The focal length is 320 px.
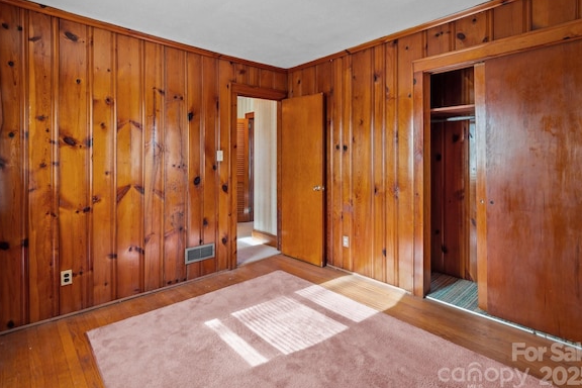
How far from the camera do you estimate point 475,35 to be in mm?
2512

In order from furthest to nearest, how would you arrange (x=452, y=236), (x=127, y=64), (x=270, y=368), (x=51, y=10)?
(x=452, y=236), (x=127, y=64), (x=51, y=10), (x=270, y=368)

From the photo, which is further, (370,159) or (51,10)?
(370,159)

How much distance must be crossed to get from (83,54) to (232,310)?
8.13 feet

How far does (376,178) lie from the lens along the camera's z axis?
10.7 feet

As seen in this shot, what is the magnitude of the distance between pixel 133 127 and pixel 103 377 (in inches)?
79.1

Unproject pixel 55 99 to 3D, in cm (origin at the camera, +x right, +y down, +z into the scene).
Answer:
(-186, -75, 251)

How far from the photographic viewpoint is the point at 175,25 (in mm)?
2765

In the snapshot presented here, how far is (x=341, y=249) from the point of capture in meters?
3.72

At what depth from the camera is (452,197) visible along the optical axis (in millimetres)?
3465

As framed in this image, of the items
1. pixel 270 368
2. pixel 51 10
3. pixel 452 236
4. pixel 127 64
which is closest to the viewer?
pixel 270 368

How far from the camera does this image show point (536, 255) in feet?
7.51

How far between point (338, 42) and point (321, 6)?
82 centimetres

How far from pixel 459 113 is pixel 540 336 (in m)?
2.11

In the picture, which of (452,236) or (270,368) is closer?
(270,368)

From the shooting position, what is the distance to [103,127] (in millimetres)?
2764

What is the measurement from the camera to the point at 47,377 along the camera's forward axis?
6.23 ft

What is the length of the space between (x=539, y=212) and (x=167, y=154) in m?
3.17

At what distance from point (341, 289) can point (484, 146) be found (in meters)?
1.81

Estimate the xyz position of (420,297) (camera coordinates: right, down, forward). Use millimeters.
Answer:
(1195, 950, 2942)

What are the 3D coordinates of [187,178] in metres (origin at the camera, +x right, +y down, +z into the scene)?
(-1.07, -0.16, 3.31)

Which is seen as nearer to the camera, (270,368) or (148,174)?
(270,368)

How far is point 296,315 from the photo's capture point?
2613 millimetres
